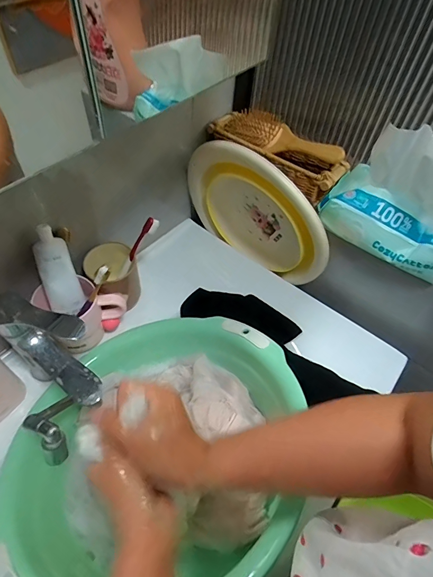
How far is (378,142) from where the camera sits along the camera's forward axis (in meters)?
0.48

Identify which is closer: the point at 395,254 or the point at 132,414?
the point at 132,414

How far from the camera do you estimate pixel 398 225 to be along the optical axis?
510mm

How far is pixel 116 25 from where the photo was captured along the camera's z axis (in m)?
0.64

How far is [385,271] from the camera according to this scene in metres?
0.56

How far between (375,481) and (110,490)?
21.9 cm

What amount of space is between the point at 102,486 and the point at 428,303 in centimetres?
50.9

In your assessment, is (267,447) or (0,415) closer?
(267,447)

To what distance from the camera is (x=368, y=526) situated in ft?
1.11

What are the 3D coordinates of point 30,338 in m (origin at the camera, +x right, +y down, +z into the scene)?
(-0.227, 0.061, 0.438)

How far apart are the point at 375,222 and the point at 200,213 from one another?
34.2 cm

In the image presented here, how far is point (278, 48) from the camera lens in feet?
1.90

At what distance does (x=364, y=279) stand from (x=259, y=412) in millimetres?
277

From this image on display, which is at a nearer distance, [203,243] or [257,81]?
[257,81]

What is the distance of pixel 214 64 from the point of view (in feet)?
1.89

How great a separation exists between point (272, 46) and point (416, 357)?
0.58 meters

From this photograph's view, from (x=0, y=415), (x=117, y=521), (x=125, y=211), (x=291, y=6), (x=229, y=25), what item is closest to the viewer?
(x=117, y=521)

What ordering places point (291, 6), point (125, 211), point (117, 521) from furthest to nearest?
point (125, 211)
point (291, 6)
point (117, 521)

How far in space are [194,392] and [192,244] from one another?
0.33 metres

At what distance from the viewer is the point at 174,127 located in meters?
0.64

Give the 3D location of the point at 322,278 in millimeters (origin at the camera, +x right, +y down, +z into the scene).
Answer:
(191, -18, 647)

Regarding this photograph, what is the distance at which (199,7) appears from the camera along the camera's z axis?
0.63 meters

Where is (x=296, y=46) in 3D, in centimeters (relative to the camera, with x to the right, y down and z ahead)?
(12.4, -37.5, 55.6)
